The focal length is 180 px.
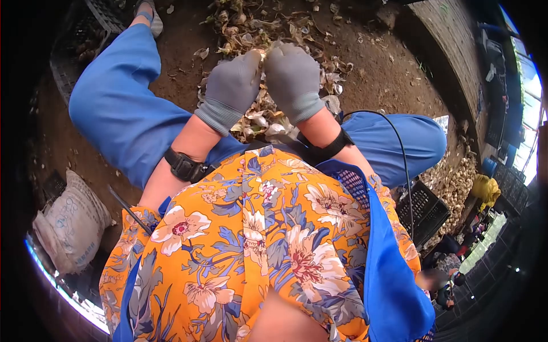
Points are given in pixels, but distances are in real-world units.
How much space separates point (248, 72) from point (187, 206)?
182mm

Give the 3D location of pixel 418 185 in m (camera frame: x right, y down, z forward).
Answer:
(0.873, 0.133, 0.886)

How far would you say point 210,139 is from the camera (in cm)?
24.5

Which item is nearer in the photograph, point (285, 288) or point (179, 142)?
point (285, 288)

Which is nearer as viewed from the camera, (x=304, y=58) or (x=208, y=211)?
(x=208, y=211)

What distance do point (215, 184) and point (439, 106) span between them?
1.235m

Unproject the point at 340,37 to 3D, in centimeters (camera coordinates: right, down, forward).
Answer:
(20.1, -45.9, 48.4)

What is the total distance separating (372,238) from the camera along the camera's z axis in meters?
0.127

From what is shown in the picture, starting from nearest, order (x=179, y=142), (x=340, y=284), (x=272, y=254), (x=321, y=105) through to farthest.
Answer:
(x=340, y=284) < (x=272, y=254) < (x=179, y=142) < (x=321, y=105)

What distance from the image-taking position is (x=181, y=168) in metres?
0.231

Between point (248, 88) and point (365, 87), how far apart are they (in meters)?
0.555

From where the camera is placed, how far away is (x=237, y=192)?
6.30 inches

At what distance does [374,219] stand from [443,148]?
0.343 meters

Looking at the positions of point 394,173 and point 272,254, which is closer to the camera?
point 272,254

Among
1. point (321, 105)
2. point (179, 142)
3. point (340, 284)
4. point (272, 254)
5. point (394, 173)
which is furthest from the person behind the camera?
point (394, 173)

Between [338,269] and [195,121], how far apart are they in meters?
0.261

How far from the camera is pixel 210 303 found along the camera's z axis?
0.321ft

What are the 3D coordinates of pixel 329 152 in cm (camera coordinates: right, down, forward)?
(7.6, -2.2, 28.6)

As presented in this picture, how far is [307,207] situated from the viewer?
0.170m

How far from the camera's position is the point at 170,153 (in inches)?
9.24

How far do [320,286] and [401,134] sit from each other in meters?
0.319

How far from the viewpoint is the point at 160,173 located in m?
0.226

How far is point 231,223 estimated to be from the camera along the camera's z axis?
0.149 m
